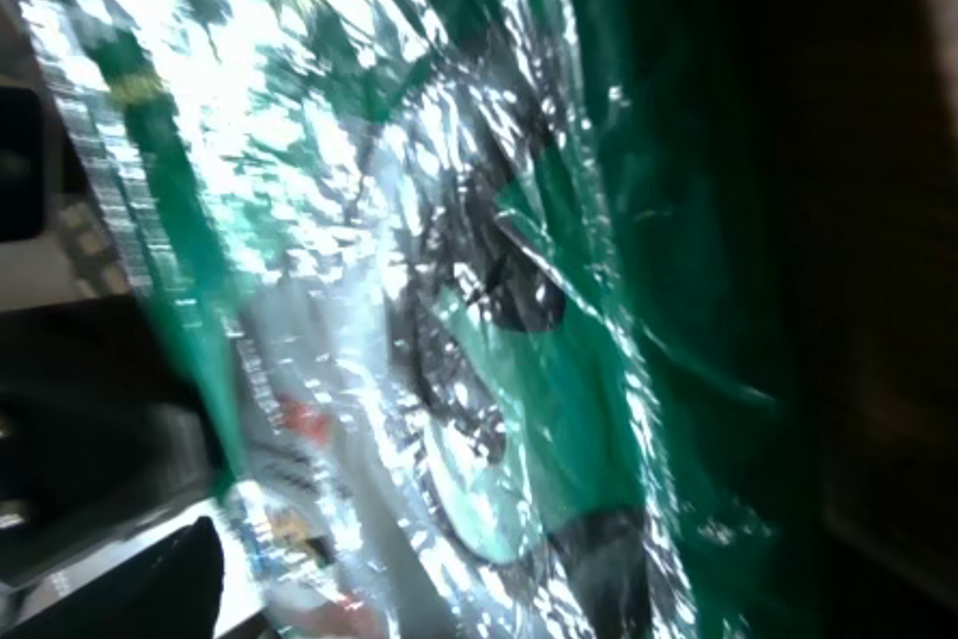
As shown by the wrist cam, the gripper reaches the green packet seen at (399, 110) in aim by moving up.
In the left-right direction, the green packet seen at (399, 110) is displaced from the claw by 0.5 in to the left.
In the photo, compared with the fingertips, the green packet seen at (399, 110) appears higher.
